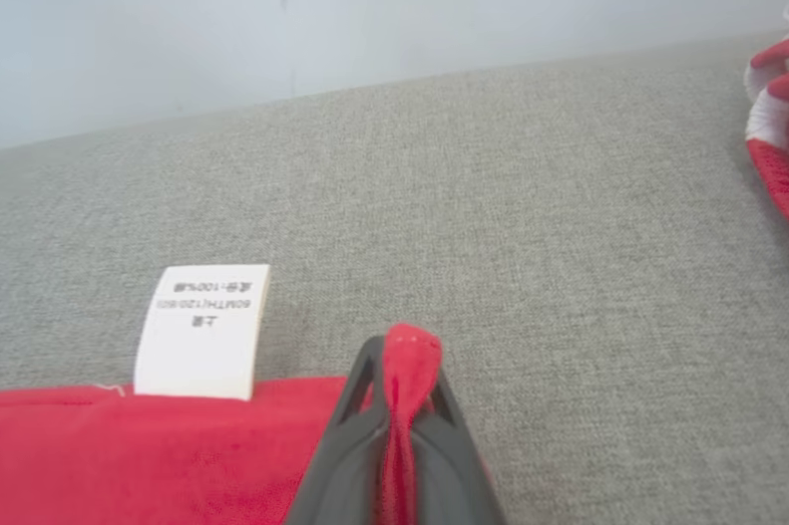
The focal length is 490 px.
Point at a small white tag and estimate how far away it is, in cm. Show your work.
Pixel: (195, 361)
Edge pixels: (145, 323), (258, 336)
Span in pixels = √((258 - 145)² + (336 - 323)²) = 114 px
Real span ≈ 2.4 cm
Depth = focal length × real span / span in pixels = 490 × 2.4 / 114 = 10.3 cm
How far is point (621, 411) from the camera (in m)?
0.104
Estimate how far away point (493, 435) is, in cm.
10.2
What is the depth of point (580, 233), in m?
0.138
